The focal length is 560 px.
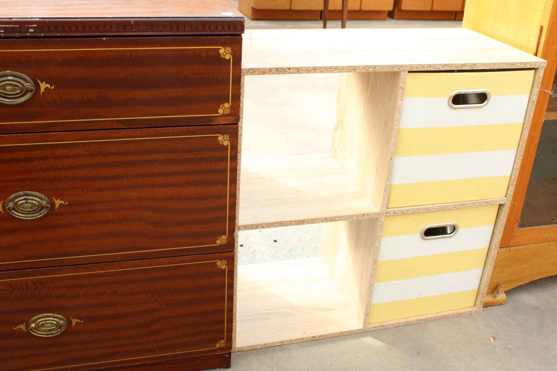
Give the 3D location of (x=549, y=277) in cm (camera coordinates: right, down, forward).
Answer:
(103, 35, 213)

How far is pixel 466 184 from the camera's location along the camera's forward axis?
5.38 feet

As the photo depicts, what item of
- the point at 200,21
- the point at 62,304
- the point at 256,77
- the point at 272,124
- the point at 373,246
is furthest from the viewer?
the point at 256,77

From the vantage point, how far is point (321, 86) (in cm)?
406

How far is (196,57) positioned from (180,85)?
7 cm

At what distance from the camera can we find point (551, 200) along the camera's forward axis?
6.05ft

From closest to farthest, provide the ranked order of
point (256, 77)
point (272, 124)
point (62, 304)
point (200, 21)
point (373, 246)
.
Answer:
point (200, 21)
point (62, 304)
point (373, 246)
point (272, 124)
point (256, 77)

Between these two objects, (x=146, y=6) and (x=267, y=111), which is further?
(x=267, y=111)

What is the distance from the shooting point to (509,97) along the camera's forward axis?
1.54 meters

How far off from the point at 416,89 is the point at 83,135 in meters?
0.83

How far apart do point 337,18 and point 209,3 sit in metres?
5.08

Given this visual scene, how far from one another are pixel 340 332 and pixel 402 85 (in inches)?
31.6

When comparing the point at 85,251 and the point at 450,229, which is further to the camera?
the point at 450,229

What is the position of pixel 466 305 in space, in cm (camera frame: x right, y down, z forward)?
(63, 41, 190)

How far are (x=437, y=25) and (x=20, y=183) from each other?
5.53 meters

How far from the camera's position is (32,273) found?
1330 millimetres

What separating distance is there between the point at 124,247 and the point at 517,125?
1.12 meters

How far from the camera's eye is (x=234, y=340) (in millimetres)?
1641

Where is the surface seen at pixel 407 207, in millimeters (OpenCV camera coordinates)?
(371, 64, 1623)

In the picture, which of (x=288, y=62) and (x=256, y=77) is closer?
(x=288, y=62)

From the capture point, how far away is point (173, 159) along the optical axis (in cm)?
130

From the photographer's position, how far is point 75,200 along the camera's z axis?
1.28 m

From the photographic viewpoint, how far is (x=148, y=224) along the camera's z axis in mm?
1354
